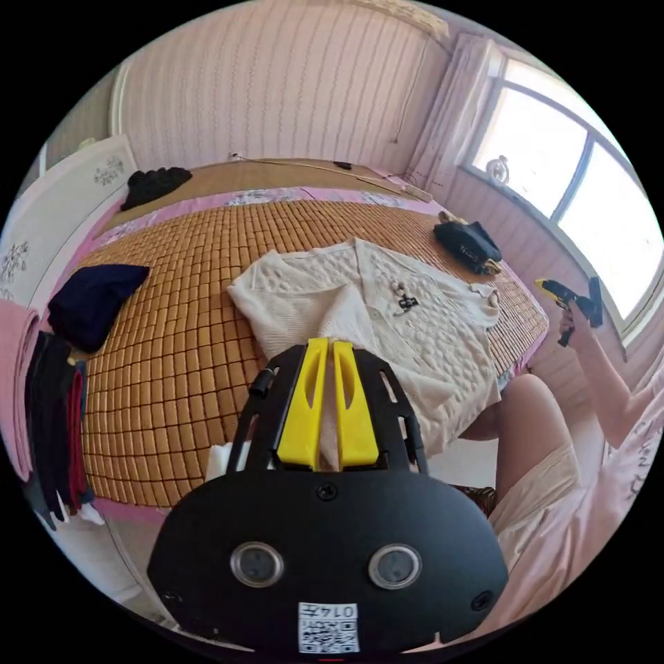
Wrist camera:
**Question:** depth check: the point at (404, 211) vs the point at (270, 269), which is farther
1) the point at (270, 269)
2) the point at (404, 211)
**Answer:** 2

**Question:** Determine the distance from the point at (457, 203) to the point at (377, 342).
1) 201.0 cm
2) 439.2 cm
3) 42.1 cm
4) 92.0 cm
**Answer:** 1

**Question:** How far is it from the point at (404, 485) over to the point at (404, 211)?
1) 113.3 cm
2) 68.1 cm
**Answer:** 1

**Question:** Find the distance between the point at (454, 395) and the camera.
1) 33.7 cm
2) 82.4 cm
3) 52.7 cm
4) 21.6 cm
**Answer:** 1

